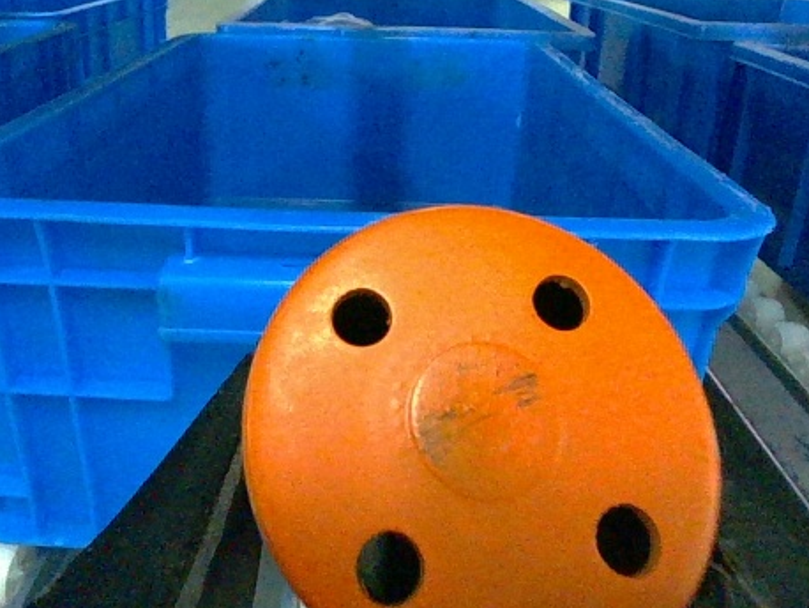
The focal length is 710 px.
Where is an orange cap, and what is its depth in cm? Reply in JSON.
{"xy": [476, 428], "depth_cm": 6.2}
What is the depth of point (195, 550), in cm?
6.3
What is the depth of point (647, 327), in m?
0.067
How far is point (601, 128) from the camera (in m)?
0.406
